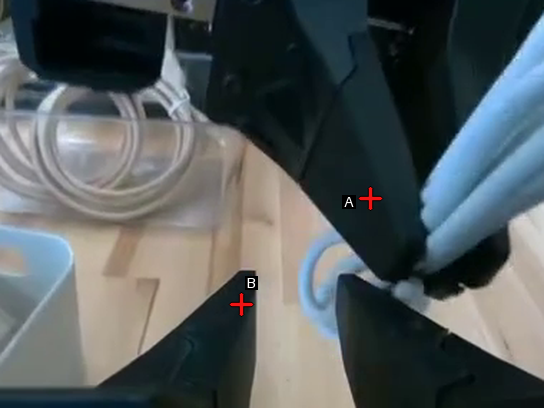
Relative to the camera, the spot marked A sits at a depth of 9.2 cm.
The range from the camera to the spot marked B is 8.7 cm.
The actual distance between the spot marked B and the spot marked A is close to 3.2 cm.
